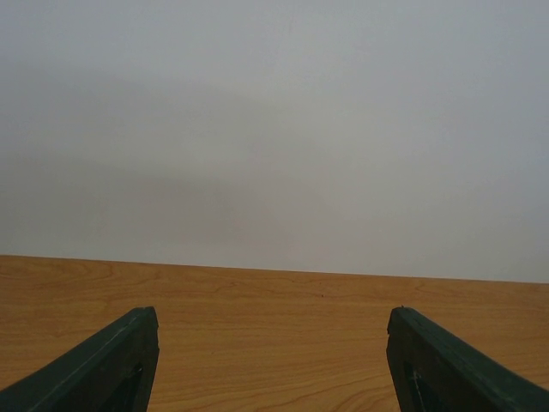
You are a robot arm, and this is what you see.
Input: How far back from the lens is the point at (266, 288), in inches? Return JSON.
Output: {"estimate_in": 18.9}
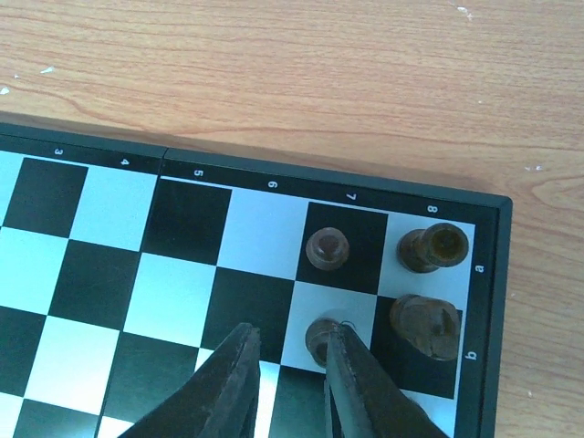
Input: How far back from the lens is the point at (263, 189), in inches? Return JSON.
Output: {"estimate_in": 5.7}
